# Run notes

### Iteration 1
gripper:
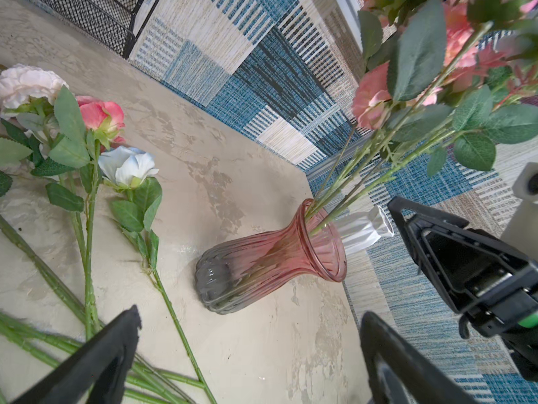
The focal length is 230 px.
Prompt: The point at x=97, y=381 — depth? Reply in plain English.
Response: 0.068 metres from the camera.

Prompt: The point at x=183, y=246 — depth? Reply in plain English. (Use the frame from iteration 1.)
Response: It's about 0.369 metres away.


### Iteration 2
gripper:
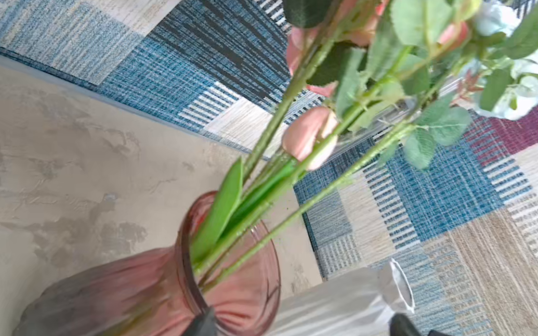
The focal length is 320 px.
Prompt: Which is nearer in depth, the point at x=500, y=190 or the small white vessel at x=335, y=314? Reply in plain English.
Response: The small white vessel at x=335, y=314 is the nearer one.

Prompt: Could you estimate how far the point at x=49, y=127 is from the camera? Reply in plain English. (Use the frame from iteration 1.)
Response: The depth is 0.226 metres.

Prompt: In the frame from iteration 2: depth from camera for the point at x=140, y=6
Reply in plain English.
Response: The depth is 0.424 metres.

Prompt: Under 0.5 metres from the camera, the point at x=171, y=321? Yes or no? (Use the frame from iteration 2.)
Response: yes

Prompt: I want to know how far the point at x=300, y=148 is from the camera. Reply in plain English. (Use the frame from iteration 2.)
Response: 0.208 metres.

